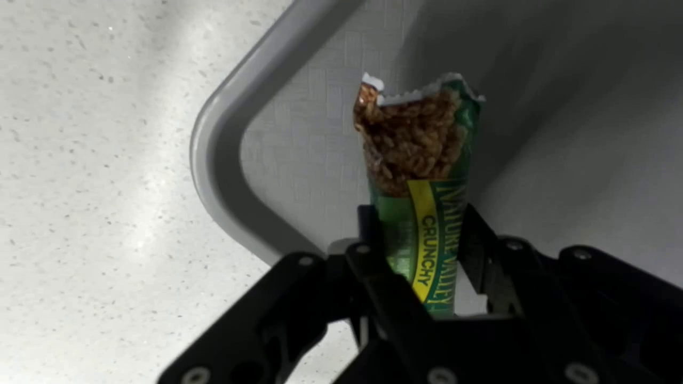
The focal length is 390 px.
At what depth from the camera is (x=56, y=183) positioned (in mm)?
216

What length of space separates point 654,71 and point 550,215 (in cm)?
8.4

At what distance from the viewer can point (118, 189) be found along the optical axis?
217 mm

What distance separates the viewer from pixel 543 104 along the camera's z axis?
0.186m

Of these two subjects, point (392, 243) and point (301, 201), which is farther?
point (301, 201)

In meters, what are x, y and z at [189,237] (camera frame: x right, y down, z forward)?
(-0.093, 0.030, 0.233)

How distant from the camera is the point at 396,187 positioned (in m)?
0.143

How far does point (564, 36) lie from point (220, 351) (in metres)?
0.181

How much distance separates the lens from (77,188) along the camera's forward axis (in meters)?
0.217

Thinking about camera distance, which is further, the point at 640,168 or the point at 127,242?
the point at 127,242

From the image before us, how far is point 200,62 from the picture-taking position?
18.1 cm

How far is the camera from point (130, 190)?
0.218m

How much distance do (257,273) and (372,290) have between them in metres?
0.164

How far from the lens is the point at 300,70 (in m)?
0.179

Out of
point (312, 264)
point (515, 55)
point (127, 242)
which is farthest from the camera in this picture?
point (127, 242)

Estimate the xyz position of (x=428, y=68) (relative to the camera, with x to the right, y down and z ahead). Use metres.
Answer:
(0.038, -0.055, 0.179)

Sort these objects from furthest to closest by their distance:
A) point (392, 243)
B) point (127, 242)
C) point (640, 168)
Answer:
point (127, 242)
point (640, 168)
point (392, 243)

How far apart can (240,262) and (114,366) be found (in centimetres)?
15.2

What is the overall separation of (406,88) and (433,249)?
3.09 inches

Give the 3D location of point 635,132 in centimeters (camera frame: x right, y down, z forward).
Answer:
(14.4, -2.7, 19.3)

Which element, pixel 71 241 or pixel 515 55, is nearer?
pixel 515 55

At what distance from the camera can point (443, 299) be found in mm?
158

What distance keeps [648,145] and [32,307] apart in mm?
386
